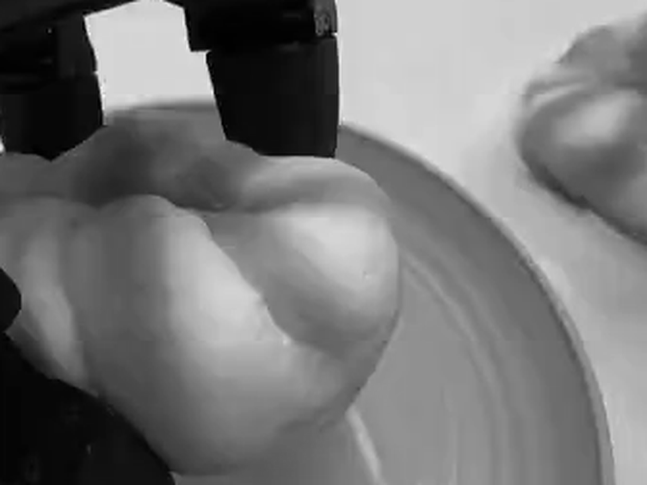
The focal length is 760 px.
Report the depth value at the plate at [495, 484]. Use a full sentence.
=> The plate at [495, 484] appears at a camera distance of 8.3 in.
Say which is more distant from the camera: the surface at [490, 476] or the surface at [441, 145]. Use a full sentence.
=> Measured from the camera, the farther of the surface at [490, 476] and the surface at [441, 145] is the surface at [441, 145].
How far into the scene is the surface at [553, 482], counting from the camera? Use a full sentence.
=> The camera is separated from the surface at [553, 482] by 8.1 in.
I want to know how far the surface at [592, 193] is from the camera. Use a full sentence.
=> The picture puts the surface at [592, 193] at a depth of 10.6 in.
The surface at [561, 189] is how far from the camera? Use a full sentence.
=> The surface at [561, 189] appears at a camera distance of 11.1 in.
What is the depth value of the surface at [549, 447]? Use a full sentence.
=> The surface at [549, 447] is at a depth of 8.3 in.
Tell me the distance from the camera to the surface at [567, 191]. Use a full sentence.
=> The surface at [567, 191] appears at a camera distance of 11.1 in.
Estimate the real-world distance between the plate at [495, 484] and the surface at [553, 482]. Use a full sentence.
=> Between the plate at [495, 484] and the surface at [553, 482], the distance is 0.5 in.
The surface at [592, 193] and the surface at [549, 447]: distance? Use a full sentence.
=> The surface at [592, 193] and the surface at [549, 447] sit about 3.7 in from each other.
